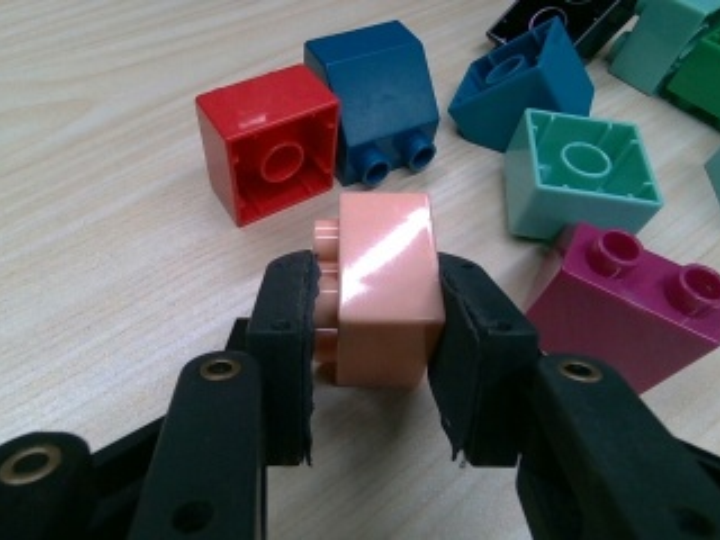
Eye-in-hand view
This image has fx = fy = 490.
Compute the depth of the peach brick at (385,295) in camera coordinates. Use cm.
9cm.

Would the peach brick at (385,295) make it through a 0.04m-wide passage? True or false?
True.

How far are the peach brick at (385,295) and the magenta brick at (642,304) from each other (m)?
0.05m.

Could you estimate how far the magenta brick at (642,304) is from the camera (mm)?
95mm.

